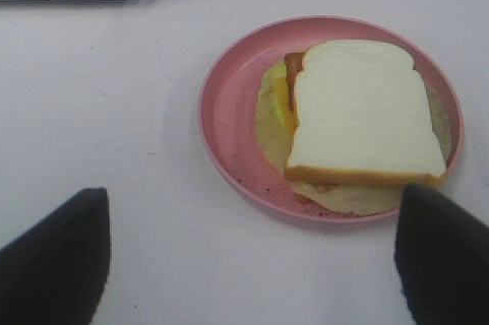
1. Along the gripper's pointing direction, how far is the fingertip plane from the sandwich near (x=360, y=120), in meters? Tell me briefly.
The approach depth from the fingertips to the sandwich near (x=360, y=120) is about 0.240 m.
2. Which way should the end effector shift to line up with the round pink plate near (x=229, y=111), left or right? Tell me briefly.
The round pink plate near (x=229, y=111) is positioned to the gripper's left.
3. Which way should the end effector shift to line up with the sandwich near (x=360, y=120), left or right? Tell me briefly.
The sandwich near (x=360, y=120) is positioned to the gripper's right.
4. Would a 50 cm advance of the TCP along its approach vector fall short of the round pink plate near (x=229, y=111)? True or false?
False.
